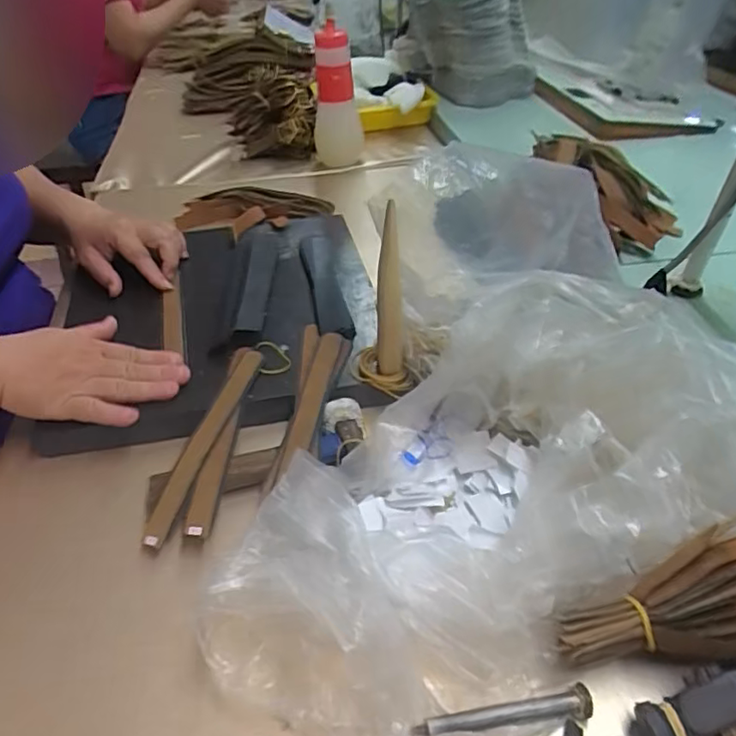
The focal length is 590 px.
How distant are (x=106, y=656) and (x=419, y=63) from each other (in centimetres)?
93.3

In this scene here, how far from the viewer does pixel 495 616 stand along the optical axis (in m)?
0.320

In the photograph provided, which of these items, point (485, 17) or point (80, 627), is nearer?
point (80, 627)

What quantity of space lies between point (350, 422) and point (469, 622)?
17.4 cm

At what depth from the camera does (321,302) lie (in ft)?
1.787

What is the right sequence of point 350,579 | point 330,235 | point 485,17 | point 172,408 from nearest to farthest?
point 350,579, point 172,408, point 330,235, point 485,17

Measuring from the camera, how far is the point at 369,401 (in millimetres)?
488

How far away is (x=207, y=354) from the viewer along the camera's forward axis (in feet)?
1.656

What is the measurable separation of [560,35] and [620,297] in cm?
80.5

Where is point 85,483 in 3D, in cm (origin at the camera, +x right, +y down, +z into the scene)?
(-21.2, 8.6, 44.3)

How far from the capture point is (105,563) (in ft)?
1.295

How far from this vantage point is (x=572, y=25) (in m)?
1.006

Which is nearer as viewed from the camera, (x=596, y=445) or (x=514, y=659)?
(x=514, y=659)

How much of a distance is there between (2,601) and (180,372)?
19.7cm

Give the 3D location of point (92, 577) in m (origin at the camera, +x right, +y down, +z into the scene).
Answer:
(-0.182, 0.138, 0.390)

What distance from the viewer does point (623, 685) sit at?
0.333 meters

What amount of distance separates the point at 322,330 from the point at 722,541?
1.077 ft

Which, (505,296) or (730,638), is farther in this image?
(505,296)

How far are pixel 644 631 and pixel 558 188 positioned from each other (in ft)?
1.028

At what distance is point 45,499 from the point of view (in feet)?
1.435

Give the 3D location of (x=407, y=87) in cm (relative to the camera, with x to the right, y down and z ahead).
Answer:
(5.8, -41.3, 87.1)

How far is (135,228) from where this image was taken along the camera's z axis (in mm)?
586

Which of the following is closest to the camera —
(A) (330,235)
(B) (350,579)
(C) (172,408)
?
(B) (350,579)
